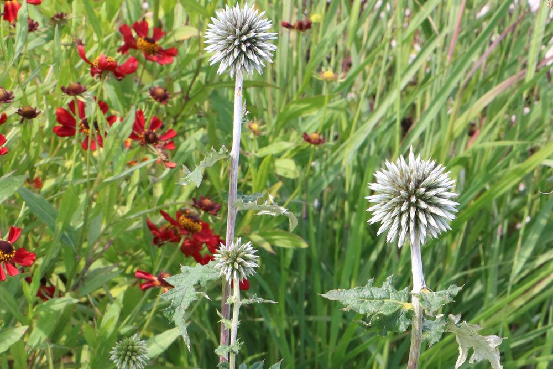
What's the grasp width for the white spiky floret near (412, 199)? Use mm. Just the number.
52
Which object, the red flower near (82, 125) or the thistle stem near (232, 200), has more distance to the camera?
red flower
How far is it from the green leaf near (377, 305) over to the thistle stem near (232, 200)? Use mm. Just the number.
117
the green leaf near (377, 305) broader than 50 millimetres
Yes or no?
No.
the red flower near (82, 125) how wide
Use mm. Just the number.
44
